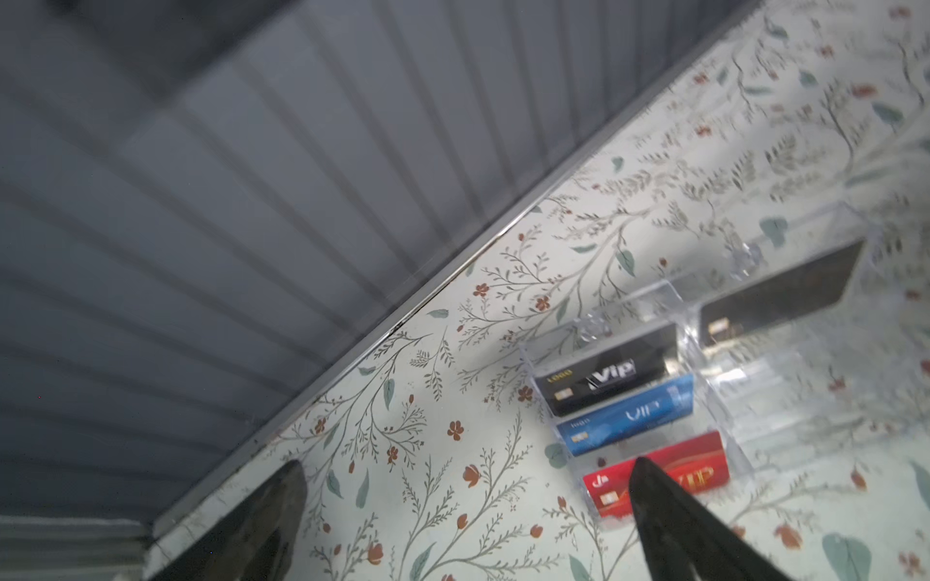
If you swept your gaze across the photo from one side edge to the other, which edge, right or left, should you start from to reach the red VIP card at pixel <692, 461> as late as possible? left
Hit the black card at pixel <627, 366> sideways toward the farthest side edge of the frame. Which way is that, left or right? left
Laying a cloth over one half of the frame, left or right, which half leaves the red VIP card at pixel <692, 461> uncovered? left
